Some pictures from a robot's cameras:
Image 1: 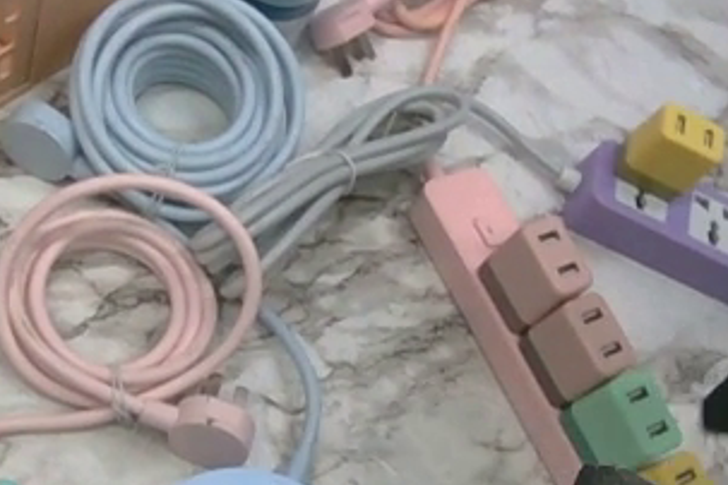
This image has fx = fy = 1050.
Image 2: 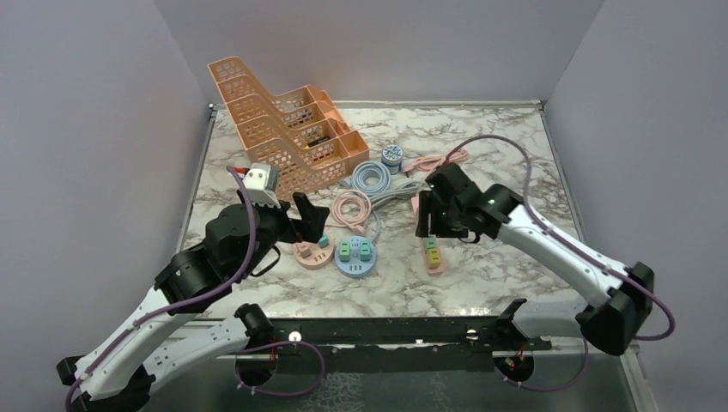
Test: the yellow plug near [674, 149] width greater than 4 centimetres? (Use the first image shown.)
yes
